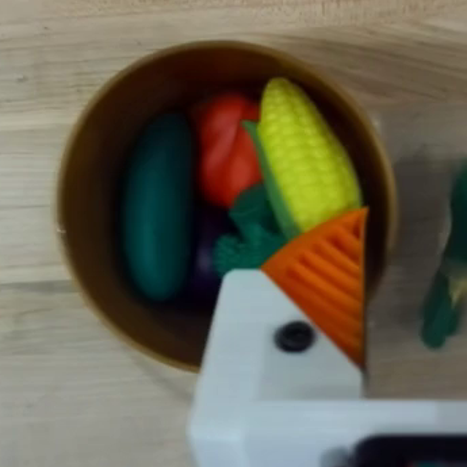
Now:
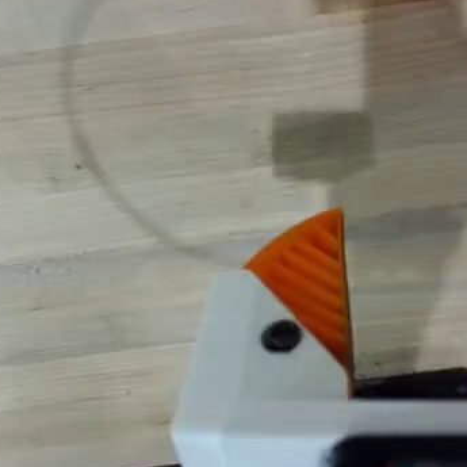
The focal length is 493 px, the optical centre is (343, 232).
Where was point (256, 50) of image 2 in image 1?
out of view
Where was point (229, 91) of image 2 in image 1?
out of view
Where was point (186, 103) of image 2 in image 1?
out of view
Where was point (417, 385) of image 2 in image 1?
out of view
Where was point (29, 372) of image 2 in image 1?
out of view
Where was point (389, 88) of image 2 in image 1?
out of view
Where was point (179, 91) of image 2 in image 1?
out of view
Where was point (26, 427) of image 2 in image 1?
out of view
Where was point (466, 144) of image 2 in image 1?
out of view
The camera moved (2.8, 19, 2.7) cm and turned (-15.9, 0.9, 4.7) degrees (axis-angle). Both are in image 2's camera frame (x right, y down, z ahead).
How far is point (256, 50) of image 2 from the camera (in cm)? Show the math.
Same point in image 1: out of view, so can't triangulate
Estimated depth ≈ 30.9 cm
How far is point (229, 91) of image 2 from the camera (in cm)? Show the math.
Same point in image 1: out of view, so can't triangulate
Estimated depth ≈ 31.7 cm
